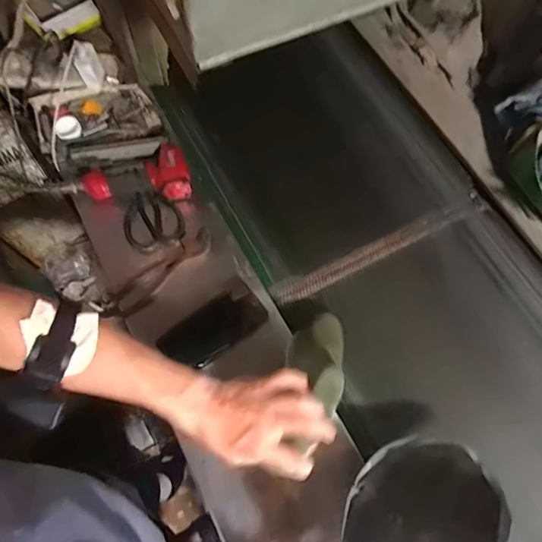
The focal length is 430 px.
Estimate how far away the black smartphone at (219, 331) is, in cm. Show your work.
Opposite edges: (170, 358), (257, 297)
True span across the line of sight ~ 17.0 cm
Apparent span = sqrt((257 - 170)**2 + (358 - 297)**2) = 106 px
Distance from the camera = focal length * true span / apparent span = 430 * 17.0 / 106 = 69.0 cm
